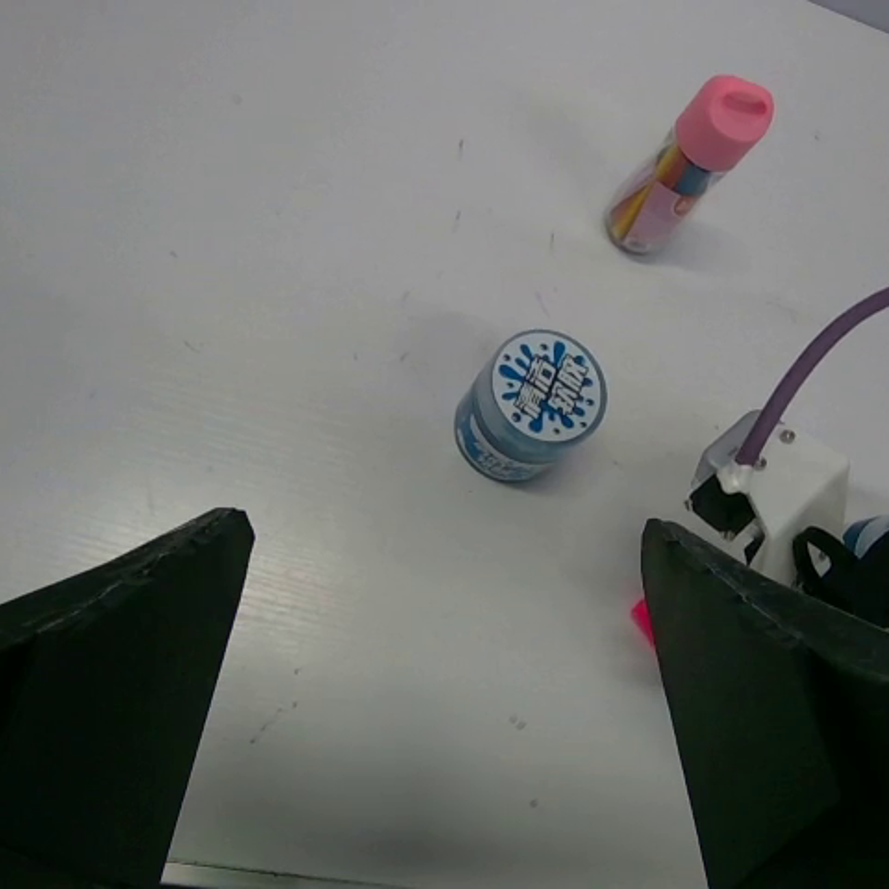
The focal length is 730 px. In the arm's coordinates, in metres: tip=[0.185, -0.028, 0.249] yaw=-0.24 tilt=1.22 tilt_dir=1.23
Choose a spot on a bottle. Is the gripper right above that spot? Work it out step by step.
Bottle: pixel (726, 115)
Spot straight below the gripper: (330, 628)
Error right in the picture ~ 0.171 m
Error up in the picture ~ 0.253 m
Picture right, in the arm's axes = (cos(yaw), sin(yaw)) = (cos(-0.24), sin(-0.24)) = (0.971, -0.238)
Picture up, in the arm's axes = (-sin(yaw), cos(yaw)) = (0.238, 0.971)
Move = error right * picture right + error up * picture up = 0.171 * (0.971, -0.238) + 0.253 * (0.238, 0.971) = (0.226, 0.205) m
New position = tip + move = (0.185, -0.028) + (0.226, 0.205) = (0.411, 0.177) m
Distance to move = sqrt(0.226**2 + 0.205**2) = 0.305 m
Lined up (within 0.02 m)? 0.305 >= 0.02, so no
